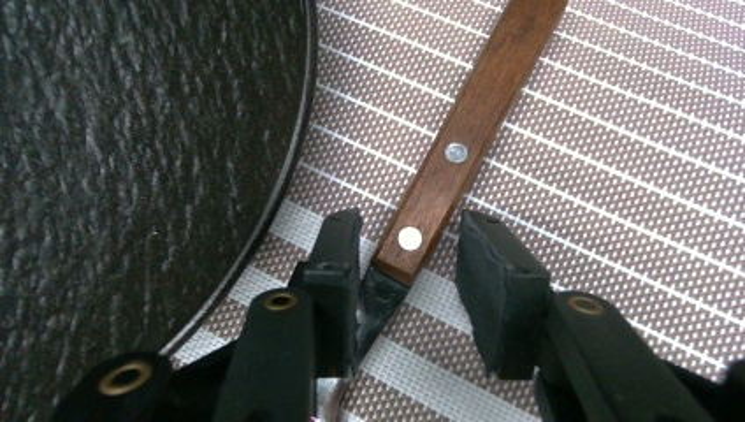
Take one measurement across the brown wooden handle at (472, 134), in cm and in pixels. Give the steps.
True size ≈ 1.3 cm
Edges: (445, 120), (491, 145)
Size in pixels = √((491 - 445)² + (145 - 120)²) = 52 px
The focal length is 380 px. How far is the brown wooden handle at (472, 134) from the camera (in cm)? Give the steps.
Depth = focal length × true size / size in pixels = 380 × 1.3 / 52 = 9.5 cm
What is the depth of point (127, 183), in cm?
11.4
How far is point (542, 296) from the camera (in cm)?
6.7
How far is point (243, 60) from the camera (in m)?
0.11
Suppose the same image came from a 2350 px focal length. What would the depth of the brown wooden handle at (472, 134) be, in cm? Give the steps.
Depth = focal length × true size / size in pixels = 2350 × 1.3 / 52 = 58.8 cm
